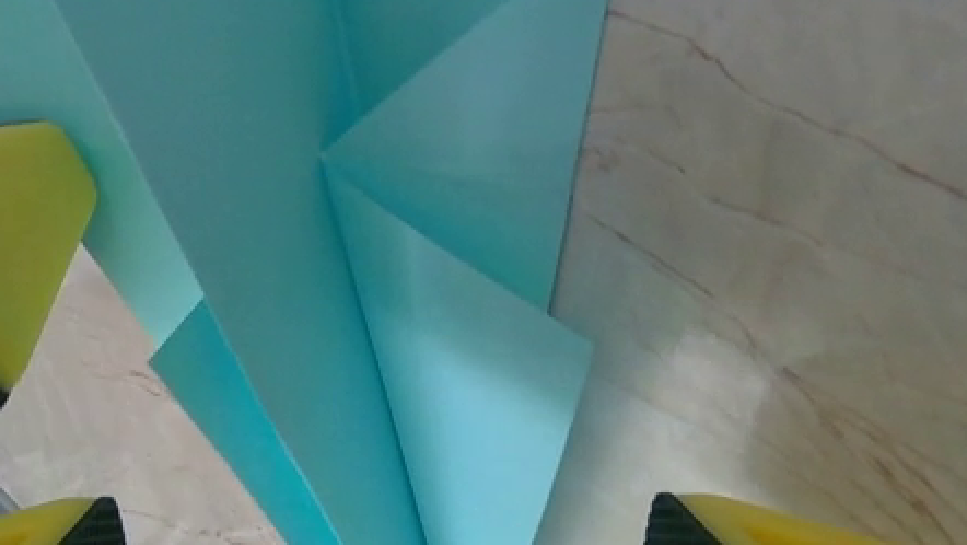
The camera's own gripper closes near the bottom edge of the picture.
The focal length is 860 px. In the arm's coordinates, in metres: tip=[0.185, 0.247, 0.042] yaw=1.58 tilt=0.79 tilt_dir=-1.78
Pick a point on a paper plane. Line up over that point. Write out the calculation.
Paper plane: at (338, 103)
Going straight down, the gripper lands at: (556, 422)
Offset right in the image ≈ -0.036 m
Offset up in the image ≈ 0.039 m
Image right, in the arm's axes = (cos(yaw), sin(yaw)) = (cos(1.58), sin(1.58)) = (-0.009, 1.000)
Image up, in the arm's axes = (-sin(yaw), cos(yaw)) = (-1.000, -0.009)
Move = offset right × image right + offset up × image up = -0.036 × (-0.009, 1.000) + 0.039 × (-1.000, -0.009) = (-0.039, -0.036) m
Goal = tip + move = (0.185, 0.247) + (-0.039, -0.036) = (0.146, 0.211) m
Distance to move = √((-0.039)² + (-0.036)²) = 0.053 m
Lined up before moving (within 0.02 m)? 0.053 ≥ 0.02, so no
